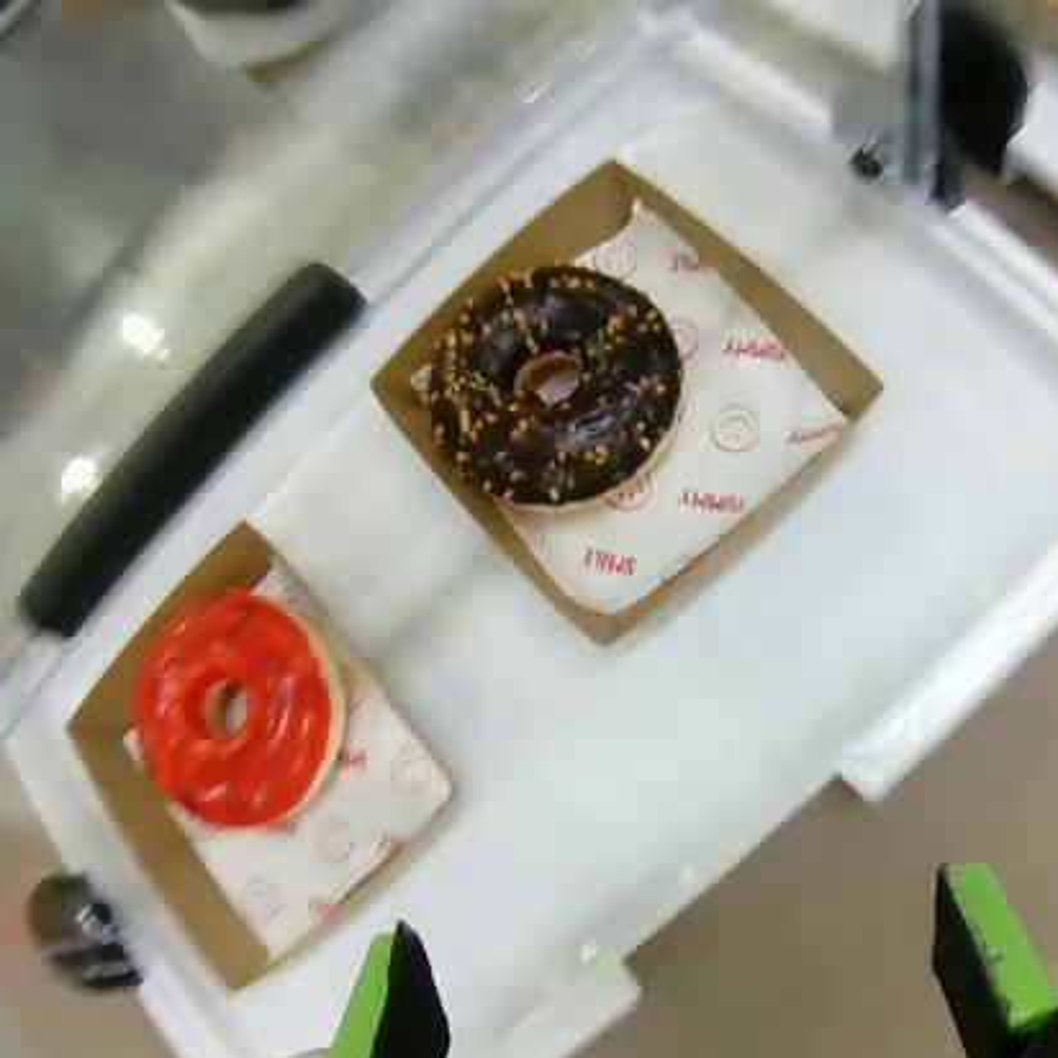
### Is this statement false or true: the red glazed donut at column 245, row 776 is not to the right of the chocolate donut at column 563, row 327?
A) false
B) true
B) true

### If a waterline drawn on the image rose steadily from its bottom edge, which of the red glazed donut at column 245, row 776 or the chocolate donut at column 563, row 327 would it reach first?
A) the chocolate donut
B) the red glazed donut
B) the red glazed donut

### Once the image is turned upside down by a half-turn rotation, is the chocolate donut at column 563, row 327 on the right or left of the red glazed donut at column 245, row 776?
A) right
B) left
B) left

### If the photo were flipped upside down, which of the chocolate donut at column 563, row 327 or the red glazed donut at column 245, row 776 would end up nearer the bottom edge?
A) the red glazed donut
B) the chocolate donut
B) the chocolate donut

